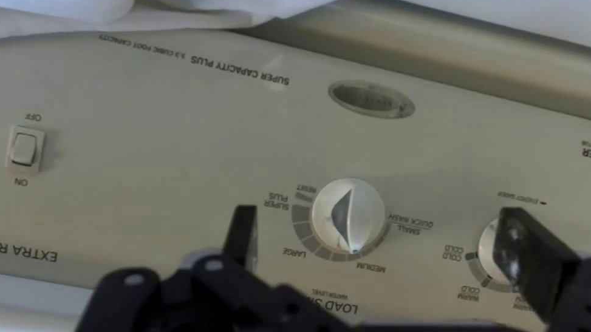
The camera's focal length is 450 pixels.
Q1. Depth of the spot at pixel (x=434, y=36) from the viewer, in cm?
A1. 25.9

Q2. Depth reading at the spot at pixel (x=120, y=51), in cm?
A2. 22.9

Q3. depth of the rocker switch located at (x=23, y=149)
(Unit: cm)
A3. 22.0

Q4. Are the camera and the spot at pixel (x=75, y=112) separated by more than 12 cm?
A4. Yes

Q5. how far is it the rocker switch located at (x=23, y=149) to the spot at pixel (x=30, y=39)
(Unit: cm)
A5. 5.5

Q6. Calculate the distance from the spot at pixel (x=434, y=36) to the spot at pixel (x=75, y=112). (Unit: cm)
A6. 20.0

